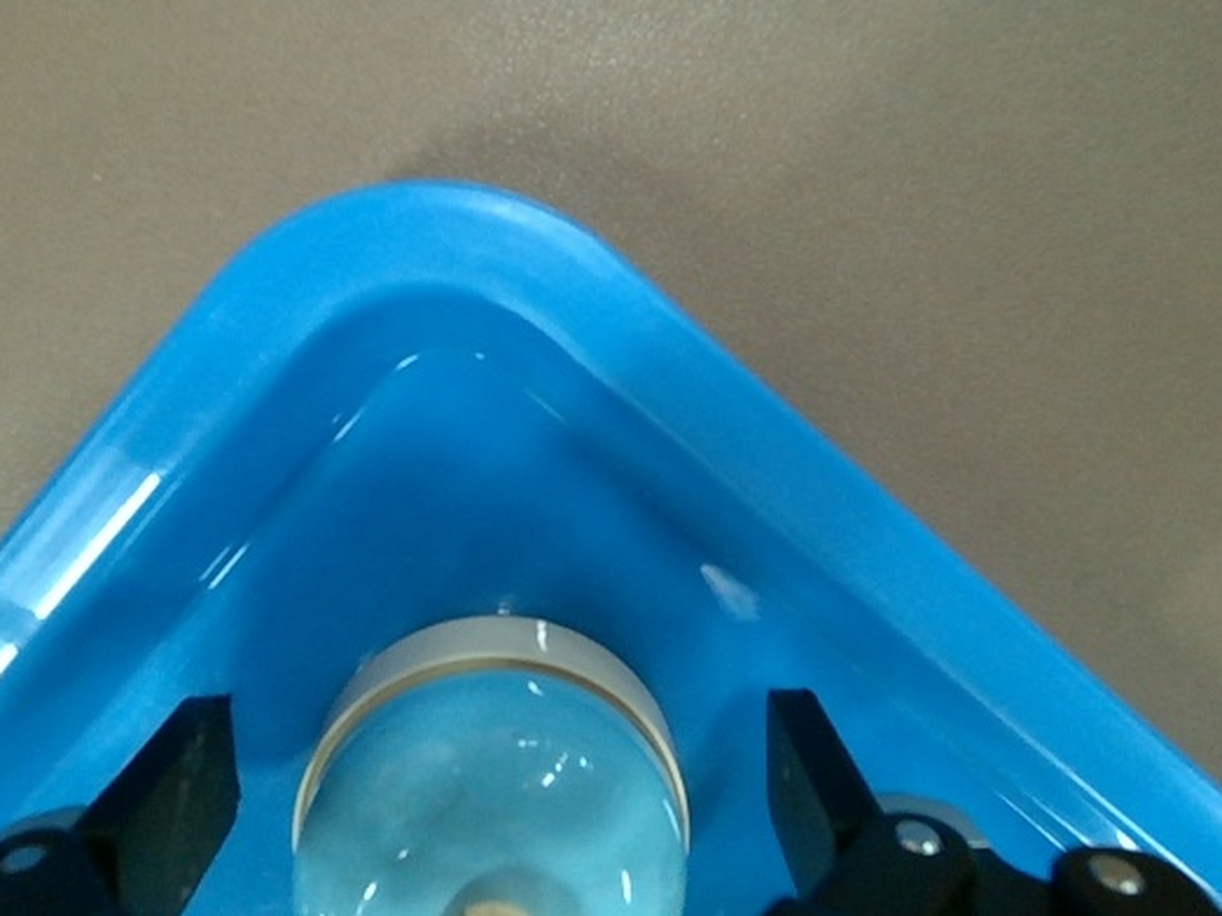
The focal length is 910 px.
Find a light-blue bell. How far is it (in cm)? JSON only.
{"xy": [487, 797], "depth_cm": 12.4}
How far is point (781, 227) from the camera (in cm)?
14.8
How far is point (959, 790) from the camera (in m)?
0.160
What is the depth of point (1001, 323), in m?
0.152
